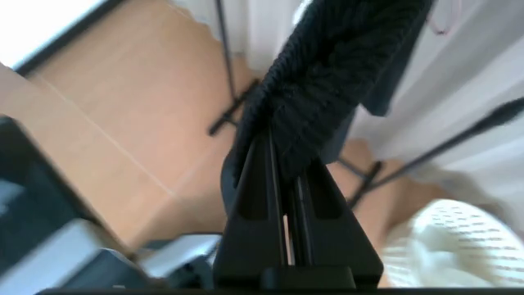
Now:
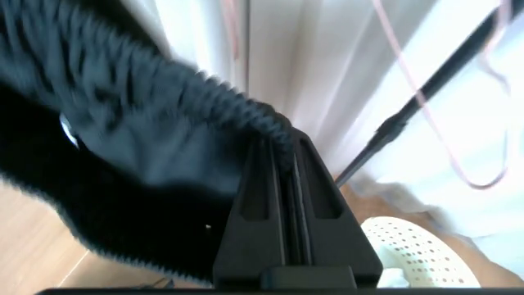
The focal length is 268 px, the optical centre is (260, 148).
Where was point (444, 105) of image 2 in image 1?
out of view
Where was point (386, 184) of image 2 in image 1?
[449, 171]
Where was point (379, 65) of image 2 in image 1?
[485, 50]
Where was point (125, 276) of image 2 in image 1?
[195, 224]
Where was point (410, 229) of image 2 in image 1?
[474, 216]
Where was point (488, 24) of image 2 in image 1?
out of view
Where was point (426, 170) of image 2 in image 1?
[502, 161]
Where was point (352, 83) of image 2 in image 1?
[444, 66]
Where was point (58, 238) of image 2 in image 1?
[140, 184]
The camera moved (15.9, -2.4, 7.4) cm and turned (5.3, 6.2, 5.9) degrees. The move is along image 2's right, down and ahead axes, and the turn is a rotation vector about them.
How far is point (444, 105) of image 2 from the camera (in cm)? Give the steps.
In image 1: out of view, so can't triangulate
Depth ~ 66.6 cm
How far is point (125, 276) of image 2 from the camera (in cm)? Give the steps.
In image 1: (195, 224)
Lens distortion: small
Without the rotation = (195, 224) rotated by (-5.3, -6.2, -5.9) degrees = (171, 263)
Parallax in x = 171 - 125 = 46 px
Pixels from centre = 171 - 260 = -89 px
Depth = (focal length * move right - pixels from centre * move ahead) / parallax = (268 * 15.9 - (-89) * 7.4) / 46 = (4261.2 - (-658.6)) / 46 = 4919.8 / 46 = 107.0 cm
